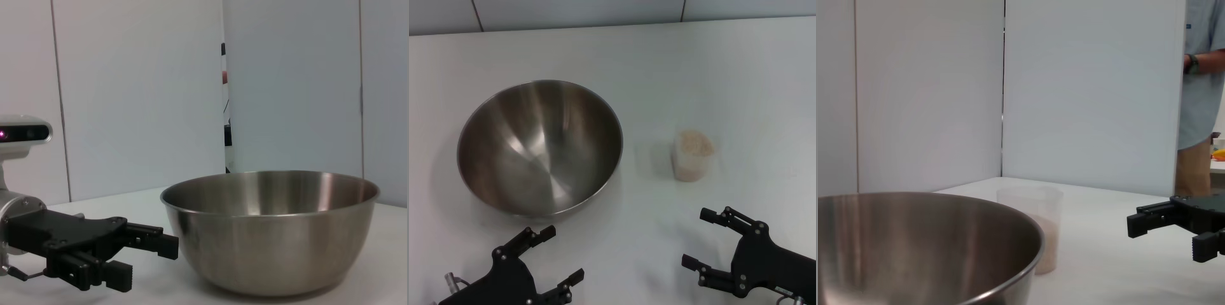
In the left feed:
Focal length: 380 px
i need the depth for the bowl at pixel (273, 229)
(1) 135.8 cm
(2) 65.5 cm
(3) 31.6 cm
3
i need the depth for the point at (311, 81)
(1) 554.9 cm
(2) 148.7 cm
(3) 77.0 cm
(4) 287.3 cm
3
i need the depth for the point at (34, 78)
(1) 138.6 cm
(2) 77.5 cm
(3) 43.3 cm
2
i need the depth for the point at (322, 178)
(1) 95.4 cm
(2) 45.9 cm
2
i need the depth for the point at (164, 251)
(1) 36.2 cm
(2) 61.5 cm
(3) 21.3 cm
1
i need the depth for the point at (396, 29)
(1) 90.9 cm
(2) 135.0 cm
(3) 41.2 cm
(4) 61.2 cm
4
